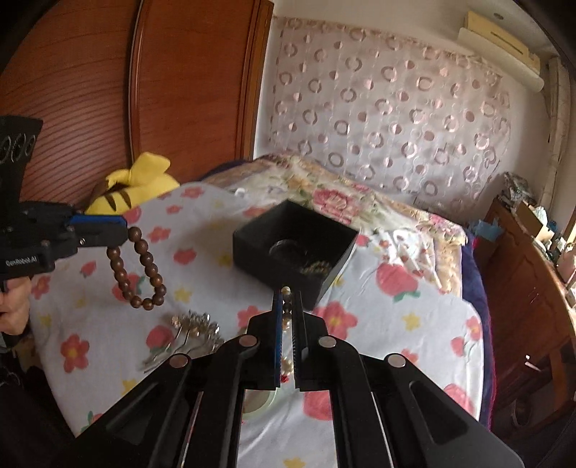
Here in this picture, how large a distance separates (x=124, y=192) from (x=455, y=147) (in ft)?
7.143

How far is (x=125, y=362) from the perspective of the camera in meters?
0.162

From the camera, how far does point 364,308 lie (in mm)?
269

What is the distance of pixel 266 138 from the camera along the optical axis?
215.5cm

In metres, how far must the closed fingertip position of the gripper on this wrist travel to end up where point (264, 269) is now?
0.137

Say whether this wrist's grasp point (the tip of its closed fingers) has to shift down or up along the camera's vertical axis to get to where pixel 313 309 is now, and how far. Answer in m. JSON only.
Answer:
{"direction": "down", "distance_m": 0.041}

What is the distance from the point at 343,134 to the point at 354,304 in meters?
1.892

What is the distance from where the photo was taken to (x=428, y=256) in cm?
81.6

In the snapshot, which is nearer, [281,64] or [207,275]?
[207,275]

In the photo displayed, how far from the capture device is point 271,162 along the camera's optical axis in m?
1.294

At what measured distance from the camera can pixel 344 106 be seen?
1637 millimetres

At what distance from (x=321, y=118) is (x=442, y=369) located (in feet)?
6.782

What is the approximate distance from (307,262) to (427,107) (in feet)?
6.147

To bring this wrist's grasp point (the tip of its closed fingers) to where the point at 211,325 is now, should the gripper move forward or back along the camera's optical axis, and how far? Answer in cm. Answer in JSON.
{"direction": "forward", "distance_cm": 8.1}

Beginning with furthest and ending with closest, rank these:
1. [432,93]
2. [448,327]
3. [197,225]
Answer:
[432,93] > [197,225] > [448,327]

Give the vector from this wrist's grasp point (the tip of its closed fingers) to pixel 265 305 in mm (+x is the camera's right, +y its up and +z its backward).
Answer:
(-26, -38, -127)

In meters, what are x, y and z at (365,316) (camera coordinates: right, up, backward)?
(0.099, -0.094, -0.258)

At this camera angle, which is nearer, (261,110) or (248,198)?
(248,198)

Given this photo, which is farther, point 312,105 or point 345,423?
point 312,105

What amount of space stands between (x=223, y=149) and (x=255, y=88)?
1.117 metres

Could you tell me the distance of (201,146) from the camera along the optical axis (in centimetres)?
101.3

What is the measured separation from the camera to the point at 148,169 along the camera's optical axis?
1.919 feet

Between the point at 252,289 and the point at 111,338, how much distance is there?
191 mm

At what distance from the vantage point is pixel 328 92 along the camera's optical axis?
1630 mm

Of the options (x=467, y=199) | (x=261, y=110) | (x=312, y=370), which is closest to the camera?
(x=312, y=370)

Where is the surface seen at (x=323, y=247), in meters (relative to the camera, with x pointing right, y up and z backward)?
(0.056, -0.007, -0.335)

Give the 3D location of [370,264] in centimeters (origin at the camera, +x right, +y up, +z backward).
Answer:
(13.4, -3.4, -33.9)
